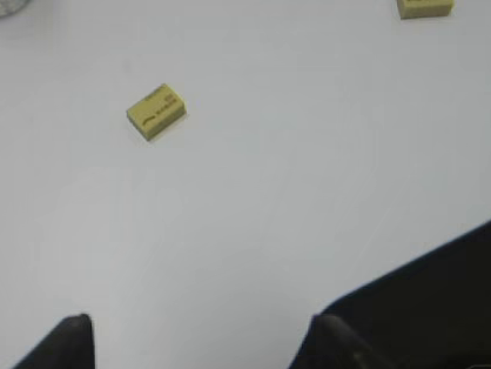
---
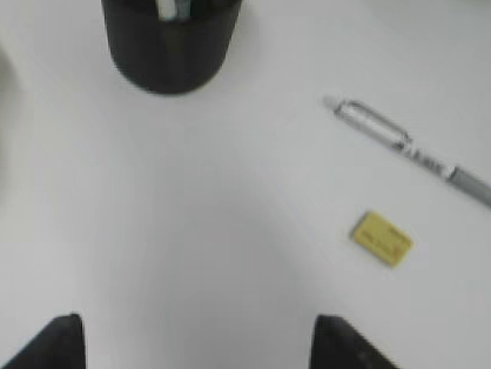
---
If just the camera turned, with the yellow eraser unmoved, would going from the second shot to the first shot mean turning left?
No.

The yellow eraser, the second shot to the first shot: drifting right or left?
Left.

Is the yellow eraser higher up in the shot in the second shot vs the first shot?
No.

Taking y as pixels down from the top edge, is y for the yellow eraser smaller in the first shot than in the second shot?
Yes.

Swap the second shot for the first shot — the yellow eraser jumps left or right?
Left.

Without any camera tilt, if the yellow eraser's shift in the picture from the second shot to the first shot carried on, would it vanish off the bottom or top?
Top.

